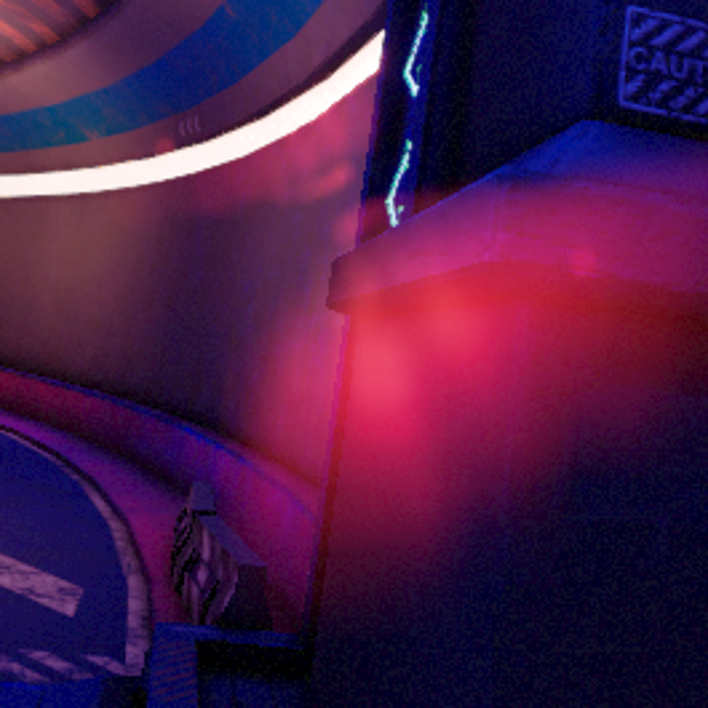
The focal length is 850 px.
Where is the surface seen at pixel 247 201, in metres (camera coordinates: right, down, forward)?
(-2.48, -3.61, 19.41)

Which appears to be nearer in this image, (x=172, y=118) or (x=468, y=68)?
(x=468, y=68)

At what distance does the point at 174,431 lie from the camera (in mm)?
19609

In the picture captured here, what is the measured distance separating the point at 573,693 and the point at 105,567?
9.63 meters

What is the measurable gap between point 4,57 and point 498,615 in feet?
93.5

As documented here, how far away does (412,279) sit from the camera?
4.96 meters

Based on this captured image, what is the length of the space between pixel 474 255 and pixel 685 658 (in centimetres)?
203

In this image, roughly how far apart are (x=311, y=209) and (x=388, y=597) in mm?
10615

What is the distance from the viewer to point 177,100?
22.5 meters

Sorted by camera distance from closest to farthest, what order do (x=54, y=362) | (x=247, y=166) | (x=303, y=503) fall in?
(x=303, y=503) → (x=247, y=166) → (x=54, y=362)

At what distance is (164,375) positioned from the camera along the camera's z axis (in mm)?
22540

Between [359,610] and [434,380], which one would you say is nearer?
[434,380]

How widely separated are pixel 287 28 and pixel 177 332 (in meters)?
9.04

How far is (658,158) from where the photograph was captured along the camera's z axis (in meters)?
4.35

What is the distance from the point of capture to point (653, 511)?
13.6 feet

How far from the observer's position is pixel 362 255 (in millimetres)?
6604

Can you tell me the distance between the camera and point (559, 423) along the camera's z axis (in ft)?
13.3

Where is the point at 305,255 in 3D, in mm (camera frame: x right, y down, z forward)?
(-874, -1866, 15311)

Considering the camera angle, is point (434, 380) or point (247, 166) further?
point (247, 166)

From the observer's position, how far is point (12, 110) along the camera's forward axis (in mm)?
29678

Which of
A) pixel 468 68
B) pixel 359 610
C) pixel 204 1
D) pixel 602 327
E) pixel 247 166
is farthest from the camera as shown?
pixel 247 166

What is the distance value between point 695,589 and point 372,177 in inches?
231

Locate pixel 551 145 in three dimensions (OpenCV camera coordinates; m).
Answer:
(1.07, -1.15, 4.52)
